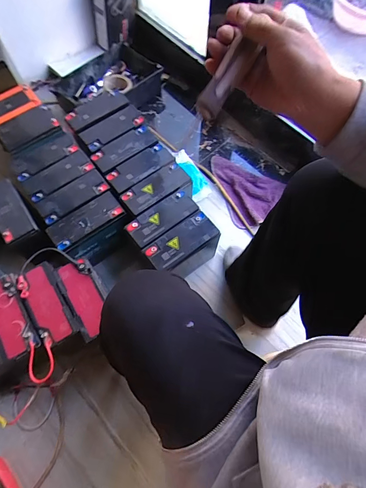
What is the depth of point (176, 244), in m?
0.74
